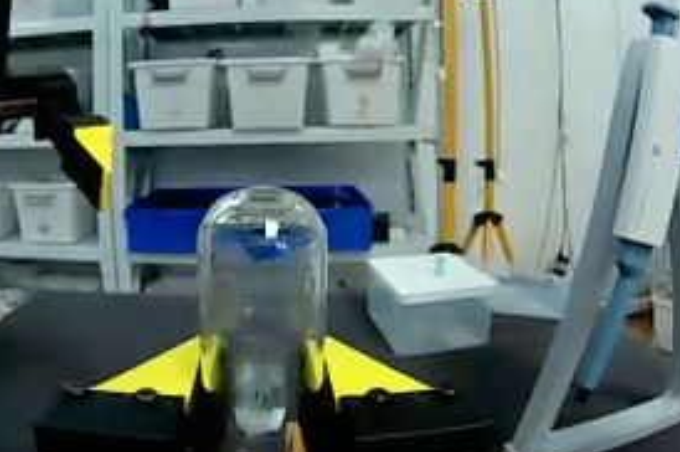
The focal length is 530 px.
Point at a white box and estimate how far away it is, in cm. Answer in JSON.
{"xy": [264, 83], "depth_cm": 169.4}
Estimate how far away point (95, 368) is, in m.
0.444
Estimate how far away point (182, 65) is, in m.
1.708
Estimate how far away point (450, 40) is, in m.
1.634
